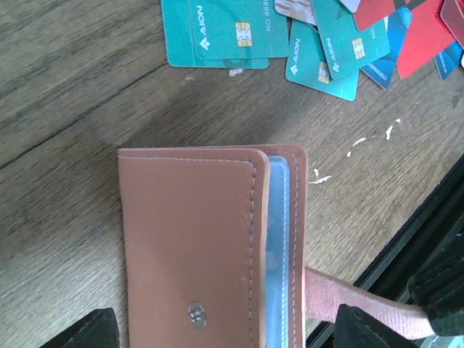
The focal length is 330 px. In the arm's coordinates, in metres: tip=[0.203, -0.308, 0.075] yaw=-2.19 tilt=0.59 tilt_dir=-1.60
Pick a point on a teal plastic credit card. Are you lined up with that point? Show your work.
Teal plastic credit card: pixel (176, 17)
Going straight down, the gripper lands at: (213, 316)
Offset right in the picture ≈ 0.012 m (measured in the arm's xy plane; from this camera angle, the point appears left of the landing spot)
Offset up in the picture ≈ 0.111 m
Picture right, in the arm's axes = (cos(yaw), sin(yaw)) = (cos(-2.19), sin(-2.19)) = (-0.580, -0.814)
Picture up, in the arm's axes = (-sin(yaw), cos(yaw)) = (0.814, -0.580)
Move = offset right × picture right + offset up × picture up = 0.012 × (-0.580, -0.814) + 0.111 × (0.814, -0.580) = (0.083, -0.074) m
New position = tip + move = (0.203, -0.308) + (0.083, -0.074) = (0.286, -0.382) m
Distance to move = √(0.083² + (-0.074)²) = 0.111 m
Lined up (within 0.02 m)? 0.111 ≥ 0.02, so no
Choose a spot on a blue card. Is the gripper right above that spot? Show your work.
Blue card: pixel (448, 59)
Going straight down, the gripper lands at: (213, 316)
Offset right in the picture ≈ 0.223 m
Offset up in the picture ≈ 0.122 m
Picture right, in the arm's axes = (cos(yaw), sin(yaw)) = (cos(-2.19), sin(-2.19)) = (-0.580, -0.814)
Picture up, in the arm's axes = (-sin(yaw), cos(yaw)) = (0.814, -0.580)
Move = offset right × picture right + offset up × picture up = 0.223 × (-0.580, -0.814) + 0.122 × (0.814, -0.580) = (-0.030, -0.252) m
New position = tip + move = (0.203, -0.308) + (-0.030, -0.252) = (0.173, -0.560) m
Distance to move = √((-0.030)² + (-0.252)²) = 0.254 m
Lined up (within 0.02 m)? 0.254 ≥ 0.02, so no
